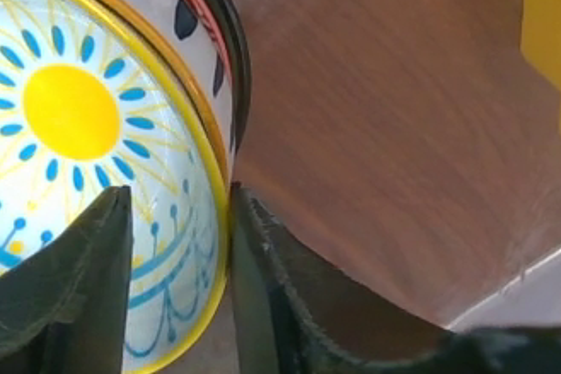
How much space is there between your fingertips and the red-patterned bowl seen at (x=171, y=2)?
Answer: Roughly 4.2 centimetres.
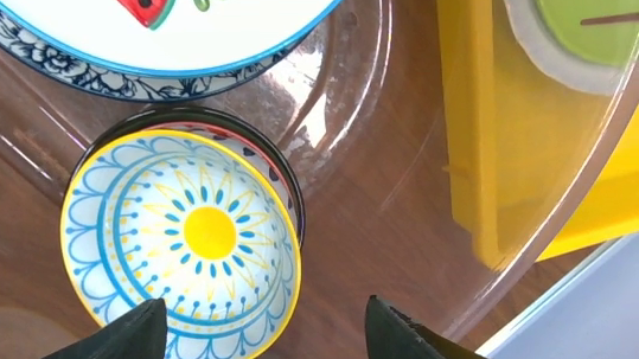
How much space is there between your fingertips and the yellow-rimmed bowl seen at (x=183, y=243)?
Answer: Roughly 12.6 centimetres.
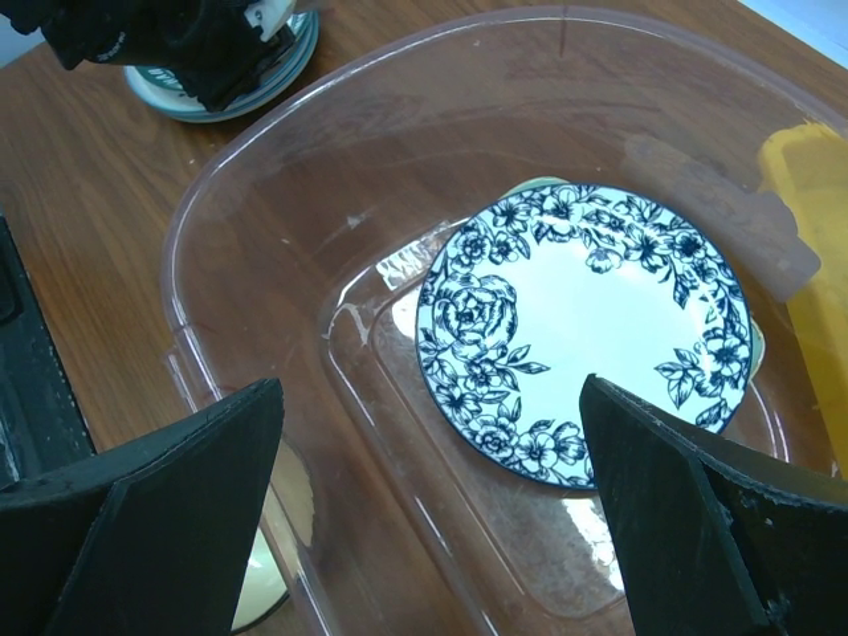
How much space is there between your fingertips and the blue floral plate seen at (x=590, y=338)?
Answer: Roughly 23.2 centimetres.
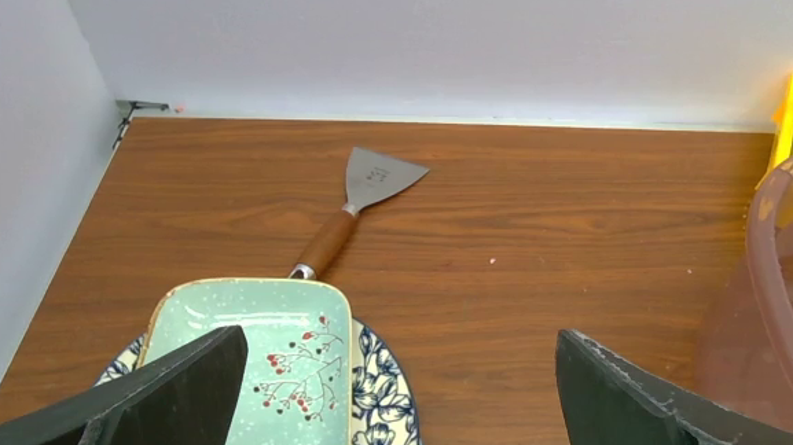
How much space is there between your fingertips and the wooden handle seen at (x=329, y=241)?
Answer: Roughly 34.4 centimetres.
